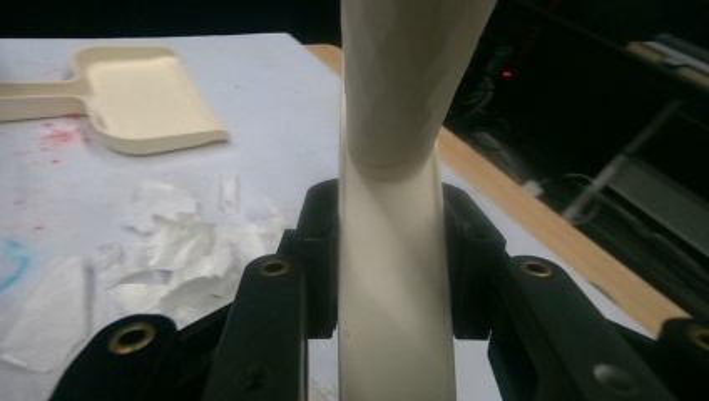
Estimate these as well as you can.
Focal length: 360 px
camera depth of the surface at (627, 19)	1219 mm
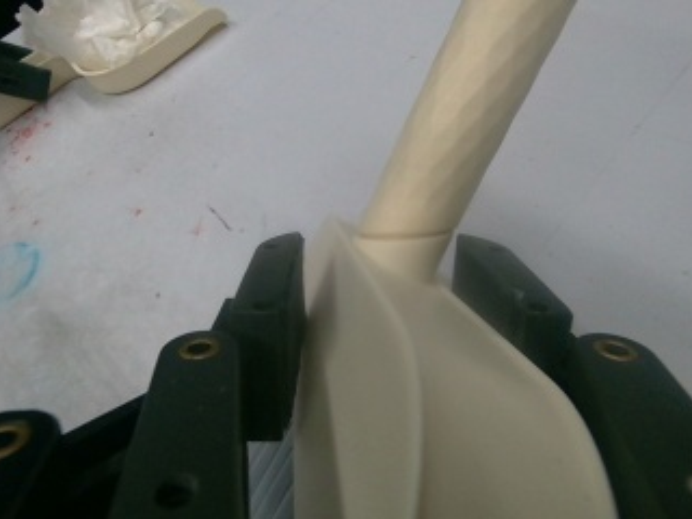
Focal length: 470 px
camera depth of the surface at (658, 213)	175 mm
